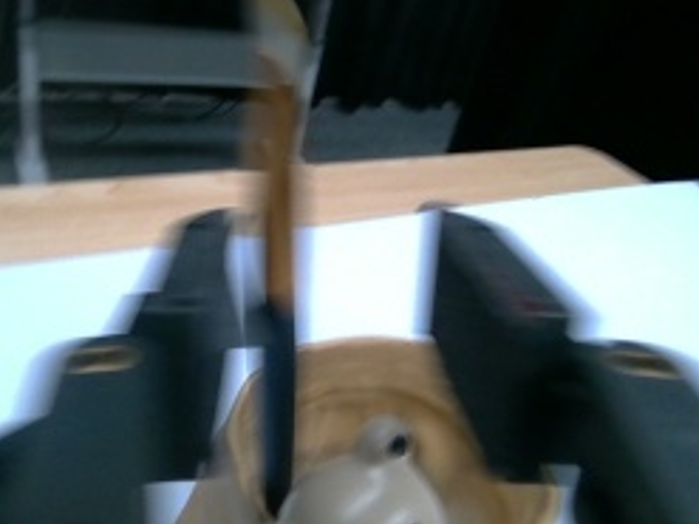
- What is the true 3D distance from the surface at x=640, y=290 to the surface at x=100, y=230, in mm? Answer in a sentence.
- The direct distance between the surface at x=640, y=290 and the surface at x=100, y=230 works out to 315 mm.
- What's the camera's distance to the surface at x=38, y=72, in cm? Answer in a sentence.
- Relative to the camera, the surface at x=38, y=72 sits at a depth of 140.0 cm.
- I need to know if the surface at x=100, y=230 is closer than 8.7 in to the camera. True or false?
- False.
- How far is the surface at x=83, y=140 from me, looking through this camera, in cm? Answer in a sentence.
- In this image, the depth of the surface at x=83, y=140 is roughly 173.6 cm.
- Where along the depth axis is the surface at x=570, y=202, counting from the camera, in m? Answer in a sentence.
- The surface at x=570, y=202 is at a depth of 0.464 m.
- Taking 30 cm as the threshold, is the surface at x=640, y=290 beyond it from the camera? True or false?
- True.
